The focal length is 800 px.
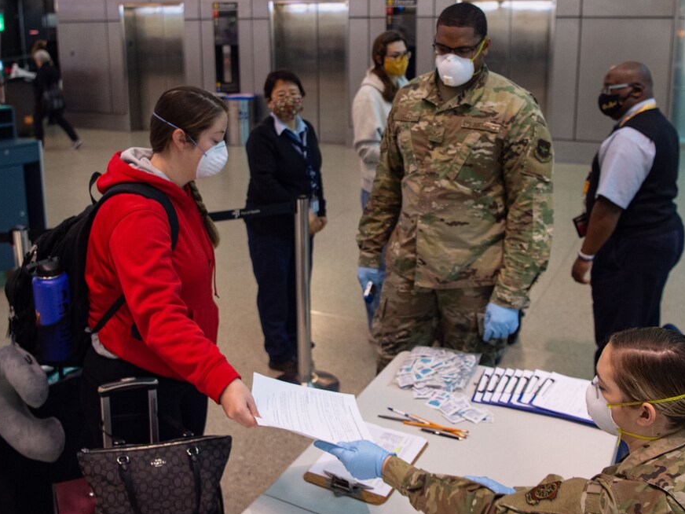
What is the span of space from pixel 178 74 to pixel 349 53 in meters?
3.51

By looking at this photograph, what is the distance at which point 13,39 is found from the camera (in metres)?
18.9

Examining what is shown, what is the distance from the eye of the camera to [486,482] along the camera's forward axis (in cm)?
156

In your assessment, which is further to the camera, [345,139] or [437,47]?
[345,139]

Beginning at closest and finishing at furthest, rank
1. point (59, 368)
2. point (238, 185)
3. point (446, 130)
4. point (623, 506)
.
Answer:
1. point (623, 506)
2. point (59, 368)
3. point (446, 130)
4. point (238, 185)

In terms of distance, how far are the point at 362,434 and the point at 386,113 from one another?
109 inches

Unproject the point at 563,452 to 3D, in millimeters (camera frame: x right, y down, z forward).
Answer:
(551, 486, 1975)

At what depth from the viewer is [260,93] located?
41.6 feet

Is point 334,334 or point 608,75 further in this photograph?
point 334,334

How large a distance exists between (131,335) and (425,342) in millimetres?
1186

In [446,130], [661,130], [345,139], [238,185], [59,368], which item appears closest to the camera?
[59,368]

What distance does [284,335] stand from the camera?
405cm

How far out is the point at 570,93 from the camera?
10.5m

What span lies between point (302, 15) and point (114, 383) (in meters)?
11.2

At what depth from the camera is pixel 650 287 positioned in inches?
129

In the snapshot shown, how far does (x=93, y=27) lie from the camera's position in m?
14.1

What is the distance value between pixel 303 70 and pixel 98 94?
4090mm

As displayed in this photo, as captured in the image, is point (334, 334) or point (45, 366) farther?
point (334, 334)

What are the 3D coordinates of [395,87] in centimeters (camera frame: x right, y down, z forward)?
(29, -92, 432)

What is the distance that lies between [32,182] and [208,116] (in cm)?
437

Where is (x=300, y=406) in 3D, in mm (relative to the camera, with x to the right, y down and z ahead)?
(-94, 338, 1806)

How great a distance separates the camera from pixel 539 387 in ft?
7.48

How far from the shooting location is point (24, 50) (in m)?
19.1
